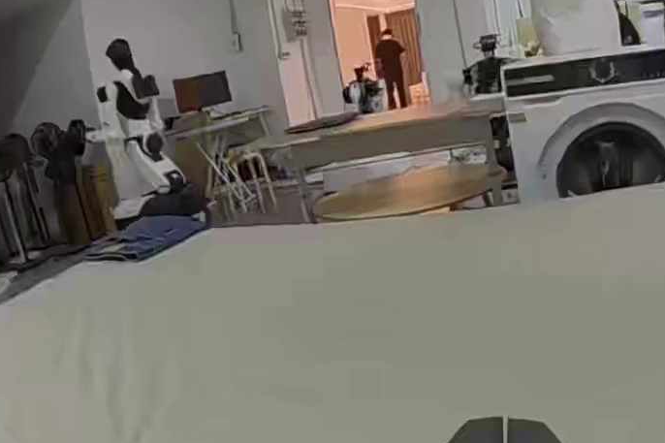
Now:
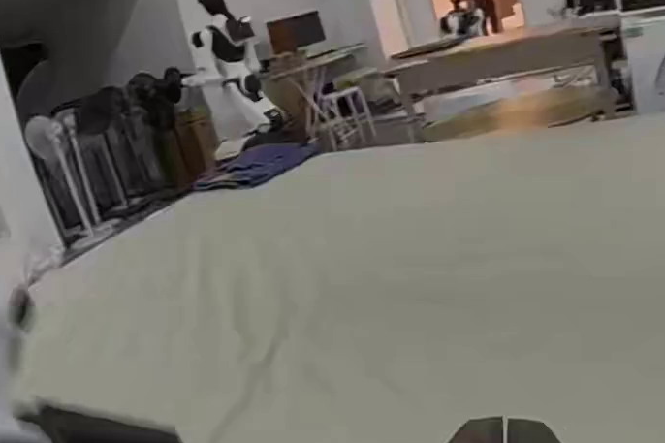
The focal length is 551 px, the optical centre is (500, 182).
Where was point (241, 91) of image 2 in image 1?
[143, 150]
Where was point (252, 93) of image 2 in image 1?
[153, 153]
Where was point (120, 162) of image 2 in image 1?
[20, 213]
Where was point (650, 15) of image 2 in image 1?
[535, 102]
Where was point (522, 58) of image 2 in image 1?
[412, 138]
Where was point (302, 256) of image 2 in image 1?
[176, 340]
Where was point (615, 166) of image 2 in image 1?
[478, 260]
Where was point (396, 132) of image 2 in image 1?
[292, 203]
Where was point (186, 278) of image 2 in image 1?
[69, 354]
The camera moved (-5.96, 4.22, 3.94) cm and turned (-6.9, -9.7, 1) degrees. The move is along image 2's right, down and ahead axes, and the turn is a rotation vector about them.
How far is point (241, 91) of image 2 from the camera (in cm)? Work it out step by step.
In image 1: (143, 150)
Lens distortion: too large to triangulate
Estimated depth ≈ 381.3 cm
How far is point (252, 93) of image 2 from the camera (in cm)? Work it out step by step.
In image 1: (153, 153)
Lens distortion: too large to triangulate
Estimated depth ≈ 386.8 cm
